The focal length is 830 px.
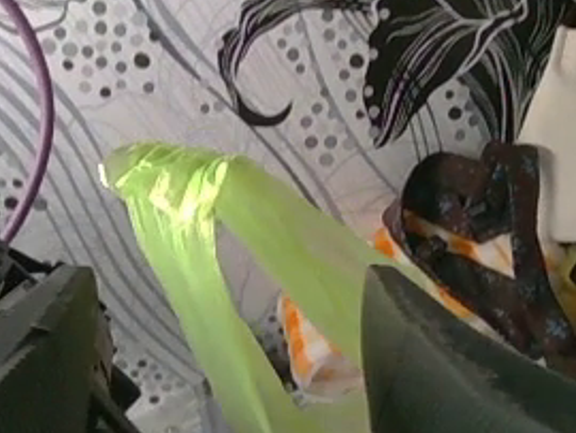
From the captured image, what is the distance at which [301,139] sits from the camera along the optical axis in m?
0.849

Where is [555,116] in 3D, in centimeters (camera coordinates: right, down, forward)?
(25.5, -9.7, 81.1)

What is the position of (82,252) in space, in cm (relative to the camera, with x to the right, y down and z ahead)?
(-21.6, 3.8, 85.8)

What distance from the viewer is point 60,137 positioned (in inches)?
30.61

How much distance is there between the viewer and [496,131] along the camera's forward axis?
0.902 meters

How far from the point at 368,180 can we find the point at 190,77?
23.2 centimetres

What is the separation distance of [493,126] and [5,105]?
1.653ft

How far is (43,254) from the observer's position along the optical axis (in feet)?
2.779

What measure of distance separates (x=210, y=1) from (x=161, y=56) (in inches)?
2.70

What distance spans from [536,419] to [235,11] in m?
0.707

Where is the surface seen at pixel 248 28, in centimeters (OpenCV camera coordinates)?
(-3.7, -17.5, 76.5)

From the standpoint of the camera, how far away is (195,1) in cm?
73.6

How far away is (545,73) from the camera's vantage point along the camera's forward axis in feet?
2.707

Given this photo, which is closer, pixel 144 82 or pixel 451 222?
pixel 144 82

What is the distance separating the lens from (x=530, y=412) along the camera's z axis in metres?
0.083

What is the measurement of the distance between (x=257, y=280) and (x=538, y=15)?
0.405 m

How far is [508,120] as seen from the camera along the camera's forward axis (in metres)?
0.899

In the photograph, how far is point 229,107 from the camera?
0.807m
